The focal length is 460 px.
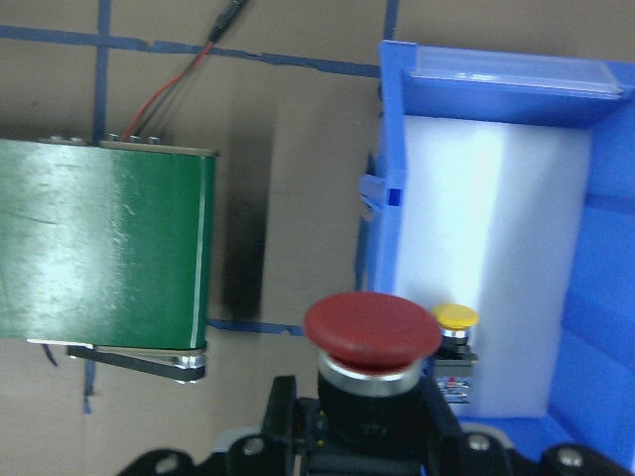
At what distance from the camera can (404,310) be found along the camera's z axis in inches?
5.68

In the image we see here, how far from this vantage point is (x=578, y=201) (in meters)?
0.38

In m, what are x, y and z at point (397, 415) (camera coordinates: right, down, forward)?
(0.022, 0.050, 0.131)

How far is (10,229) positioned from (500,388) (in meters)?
0.42

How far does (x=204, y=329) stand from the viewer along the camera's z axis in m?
0.36

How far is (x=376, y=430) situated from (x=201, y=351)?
25.8cm

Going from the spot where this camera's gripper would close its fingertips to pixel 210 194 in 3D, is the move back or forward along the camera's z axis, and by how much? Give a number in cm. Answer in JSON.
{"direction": "forward", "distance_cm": 18.5}

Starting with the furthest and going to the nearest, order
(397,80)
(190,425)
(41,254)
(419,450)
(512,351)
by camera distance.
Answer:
(190,425) > (512,351) > (41,254) > (397,80) > (419,450)

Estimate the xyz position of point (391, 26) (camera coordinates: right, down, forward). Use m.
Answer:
(0.060, -0.178, 0.388)

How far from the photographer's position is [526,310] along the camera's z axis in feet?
1.31

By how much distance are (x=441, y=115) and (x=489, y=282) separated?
0.15 meters

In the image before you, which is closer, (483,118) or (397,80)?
(397,80)

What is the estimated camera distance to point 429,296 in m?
0.39

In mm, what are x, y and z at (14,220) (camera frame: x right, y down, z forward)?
(-225, -13, 340)

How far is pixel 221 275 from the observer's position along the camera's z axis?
0.42m

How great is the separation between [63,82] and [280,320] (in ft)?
0.91

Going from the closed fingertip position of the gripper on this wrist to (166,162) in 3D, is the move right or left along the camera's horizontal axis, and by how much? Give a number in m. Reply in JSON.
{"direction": "left", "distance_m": 0.123}

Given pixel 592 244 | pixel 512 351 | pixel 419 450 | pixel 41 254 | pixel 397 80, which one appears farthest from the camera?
pixel 512 351

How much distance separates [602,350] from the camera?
0.35 meters

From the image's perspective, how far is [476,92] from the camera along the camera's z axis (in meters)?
0.34

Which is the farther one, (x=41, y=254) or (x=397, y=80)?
(x=41, y=254)

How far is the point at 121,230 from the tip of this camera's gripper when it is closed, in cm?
25.1

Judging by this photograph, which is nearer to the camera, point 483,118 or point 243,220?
point 483,118

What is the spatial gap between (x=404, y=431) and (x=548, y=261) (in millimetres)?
312

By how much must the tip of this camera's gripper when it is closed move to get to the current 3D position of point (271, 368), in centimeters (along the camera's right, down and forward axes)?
(-5.7, 6.6, 27.8)

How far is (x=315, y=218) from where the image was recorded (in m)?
0.41

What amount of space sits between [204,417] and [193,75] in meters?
0.32
